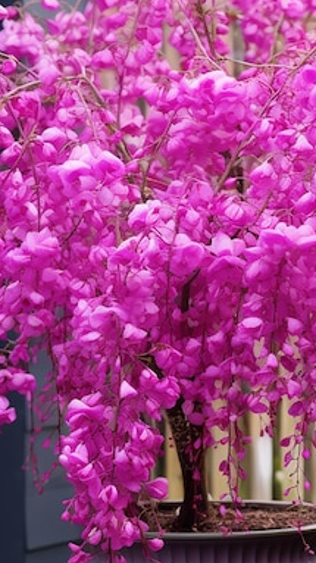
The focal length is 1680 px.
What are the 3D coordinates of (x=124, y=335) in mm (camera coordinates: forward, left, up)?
(2649, 53, -86)

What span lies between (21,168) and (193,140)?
0.35 meters

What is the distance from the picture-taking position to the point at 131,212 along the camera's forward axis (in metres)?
2.82

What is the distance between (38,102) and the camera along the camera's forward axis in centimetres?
321

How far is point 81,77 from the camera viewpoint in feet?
10.2

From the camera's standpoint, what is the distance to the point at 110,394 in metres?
2.74

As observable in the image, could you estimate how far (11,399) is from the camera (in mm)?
4282

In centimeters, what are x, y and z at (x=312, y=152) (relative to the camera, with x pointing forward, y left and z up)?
(290, -27, 22)

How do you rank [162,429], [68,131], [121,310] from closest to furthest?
[121,310] → [68,131] → [162,429]

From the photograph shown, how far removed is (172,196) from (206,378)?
0.36 meters

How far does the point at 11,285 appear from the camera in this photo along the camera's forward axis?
305 cm

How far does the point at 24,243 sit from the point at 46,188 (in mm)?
143

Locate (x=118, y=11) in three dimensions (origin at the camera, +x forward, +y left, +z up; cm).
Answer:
(401, 9, 65)

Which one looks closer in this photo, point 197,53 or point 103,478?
point 103,478

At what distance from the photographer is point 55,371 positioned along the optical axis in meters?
3.33

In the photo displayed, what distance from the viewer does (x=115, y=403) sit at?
2690 mm

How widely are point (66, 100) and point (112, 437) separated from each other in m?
0.85

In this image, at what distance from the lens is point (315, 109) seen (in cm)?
282

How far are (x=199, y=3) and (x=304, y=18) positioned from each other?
59cm

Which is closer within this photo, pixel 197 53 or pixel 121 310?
pixel 121 310

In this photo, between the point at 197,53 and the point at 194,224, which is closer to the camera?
the point at 194,224

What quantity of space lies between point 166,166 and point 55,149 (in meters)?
0.67

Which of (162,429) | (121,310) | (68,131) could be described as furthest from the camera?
(162,429)
